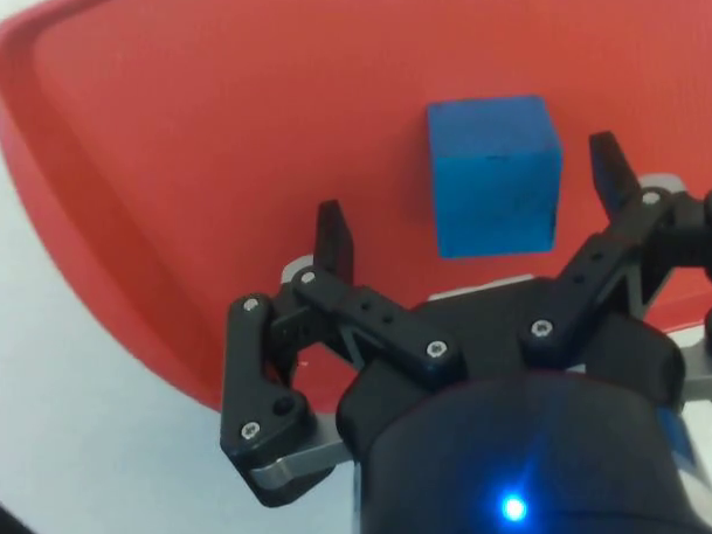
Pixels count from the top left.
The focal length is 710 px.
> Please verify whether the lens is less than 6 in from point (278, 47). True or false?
false
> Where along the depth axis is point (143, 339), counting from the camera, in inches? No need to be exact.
approx. 14 in
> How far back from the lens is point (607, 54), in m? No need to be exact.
approx. 0.30 m
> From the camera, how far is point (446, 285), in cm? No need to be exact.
approx. 37 cm
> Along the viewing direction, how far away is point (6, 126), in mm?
approx. 300 mm
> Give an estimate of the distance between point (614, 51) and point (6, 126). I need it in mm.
approx. 252 mm
